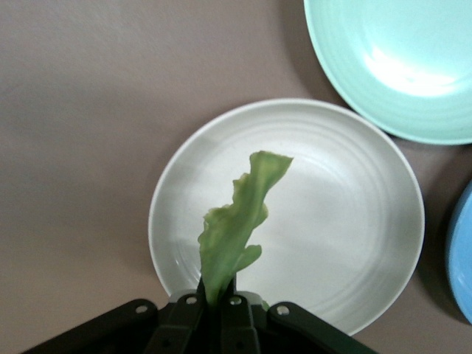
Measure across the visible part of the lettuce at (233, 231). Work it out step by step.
Real size ≈ 7.5 cm
Edge pixels: (209, 304), (261, 151)
Size in pixels = √((261 − 209)² + (304 − 151)²) = 162 px
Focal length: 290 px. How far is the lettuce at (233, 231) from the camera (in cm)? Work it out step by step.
Distance = focal length × real size ÷ size in pixels = 290 × 7.5 ÷ 162 = 13.4 cm
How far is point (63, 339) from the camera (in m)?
0.095
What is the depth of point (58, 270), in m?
0.244
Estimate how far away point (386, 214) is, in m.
0.212
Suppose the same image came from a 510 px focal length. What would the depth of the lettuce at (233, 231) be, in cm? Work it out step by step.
Distance = focal length × real size ÷ size in pixels = 510 × 7.5 ÷ 162 = 23.6 cm
